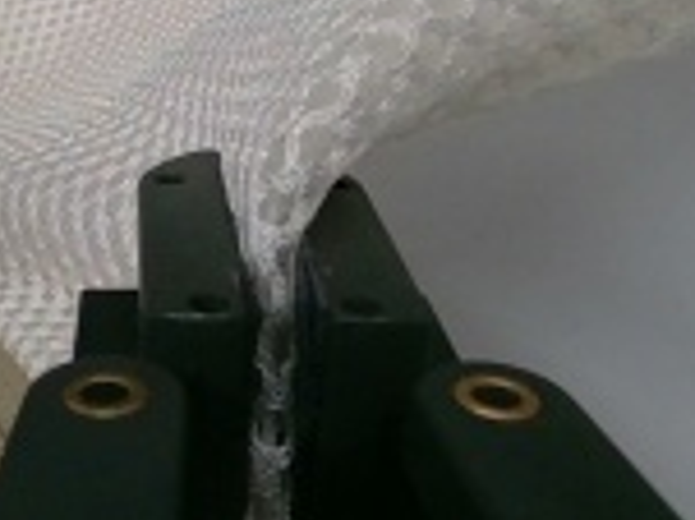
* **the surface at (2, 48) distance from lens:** 8 in
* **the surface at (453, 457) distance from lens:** 3 in
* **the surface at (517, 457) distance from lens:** 3 in
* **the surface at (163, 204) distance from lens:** 4 in
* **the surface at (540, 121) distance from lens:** 8 in
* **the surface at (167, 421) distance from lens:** 3 in
